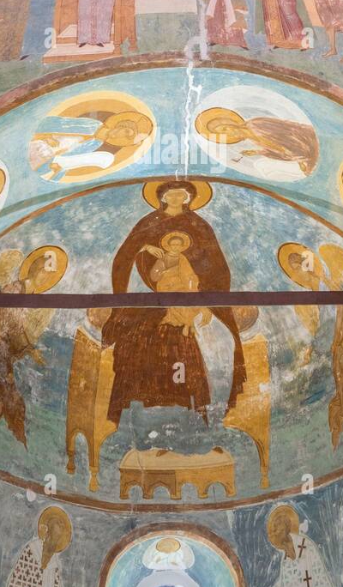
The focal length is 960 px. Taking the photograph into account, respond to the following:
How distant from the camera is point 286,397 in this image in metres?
14.3

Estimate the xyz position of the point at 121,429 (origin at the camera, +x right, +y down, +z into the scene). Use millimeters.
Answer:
(-751, 2018, 14691)

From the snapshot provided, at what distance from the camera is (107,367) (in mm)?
14396

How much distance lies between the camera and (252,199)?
12789 millimetres

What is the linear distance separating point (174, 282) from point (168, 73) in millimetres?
4280

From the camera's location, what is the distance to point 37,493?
13888mm

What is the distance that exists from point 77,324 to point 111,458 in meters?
2.10

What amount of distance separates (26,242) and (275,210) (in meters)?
3.36

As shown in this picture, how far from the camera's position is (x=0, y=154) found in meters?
10.7

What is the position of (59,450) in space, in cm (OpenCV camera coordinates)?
(-162, 225, 1426)

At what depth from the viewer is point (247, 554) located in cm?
1397

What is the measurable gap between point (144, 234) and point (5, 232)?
213 centimetres

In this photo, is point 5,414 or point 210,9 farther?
point 5,414

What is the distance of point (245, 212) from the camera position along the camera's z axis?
13.1 meters

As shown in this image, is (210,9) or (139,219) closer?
(210,9)

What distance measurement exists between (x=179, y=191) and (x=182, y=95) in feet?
7.93

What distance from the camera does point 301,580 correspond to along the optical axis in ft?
44.7

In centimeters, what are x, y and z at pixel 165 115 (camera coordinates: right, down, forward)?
(-8, -208, 1107)

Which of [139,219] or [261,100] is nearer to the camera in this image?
[261,100]

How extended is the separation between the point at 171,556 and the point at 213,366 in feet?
9.16

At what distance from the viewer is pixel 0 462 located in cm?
1345
